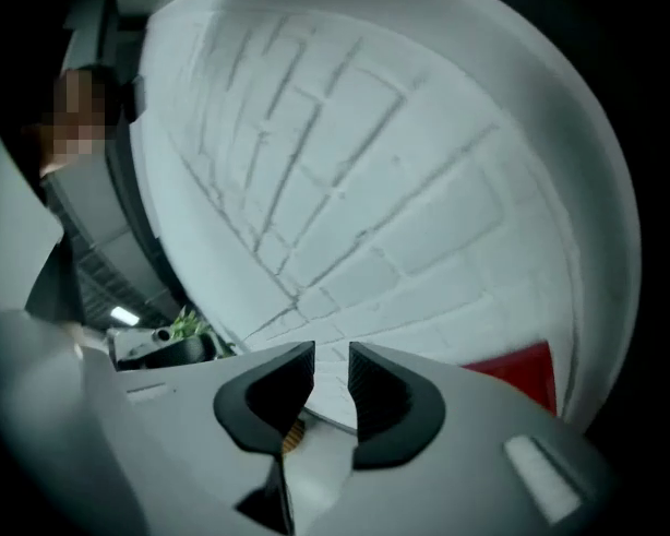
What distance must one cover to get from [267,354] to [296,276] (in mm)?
203

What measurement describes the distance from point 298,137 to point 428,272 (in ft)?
0.666

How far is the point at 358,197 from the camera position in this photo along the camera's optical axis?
0.157 m

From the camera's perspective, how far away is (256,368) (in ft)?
0.209

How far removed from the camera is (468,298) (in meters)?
0.146

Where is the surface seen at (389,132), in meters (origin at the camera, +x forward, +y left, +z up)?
(0.111, -0.045, 0.114)

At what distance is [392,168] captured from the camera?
127 mm

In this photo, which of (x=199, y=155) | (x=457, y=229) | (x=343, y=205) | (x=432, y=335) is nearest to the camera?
(x=457, y=229)

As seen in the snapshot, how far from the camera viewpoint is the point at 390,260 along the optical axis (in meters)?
0.174

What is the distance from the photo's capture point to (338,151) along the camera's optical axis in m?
0.141

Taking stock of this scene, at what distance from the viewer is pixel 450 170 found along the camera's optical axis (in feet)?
0.341

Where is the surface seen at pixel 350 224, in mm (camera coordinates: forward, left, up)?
(177, -17, 48)

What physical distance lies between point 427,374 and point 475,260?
12.4 centimetres

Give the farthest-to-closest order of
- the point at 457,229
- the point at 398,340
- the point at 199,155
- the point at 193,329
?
the point at 193,329 → the point at 199,155 → the point at 398,340 → the point at 457,229

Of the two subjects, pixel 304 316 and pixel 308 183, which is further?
pixel 304 316

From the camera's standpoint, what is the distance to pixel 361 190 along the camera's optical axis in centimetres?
15.1

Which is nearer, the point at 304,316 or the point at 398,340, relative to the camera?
the point at 398,340

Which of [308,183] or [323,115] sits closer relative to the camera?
[323,115]

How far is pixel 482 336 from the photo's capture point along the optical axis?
15.3 centimetres

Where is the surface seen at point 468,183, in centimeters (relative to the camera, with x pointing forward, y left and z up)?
(10.1, -10.7, 6.7)

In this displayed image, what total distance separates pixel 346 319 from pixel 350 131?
0.253 meters

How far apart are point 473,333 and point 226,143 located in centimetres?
45.8
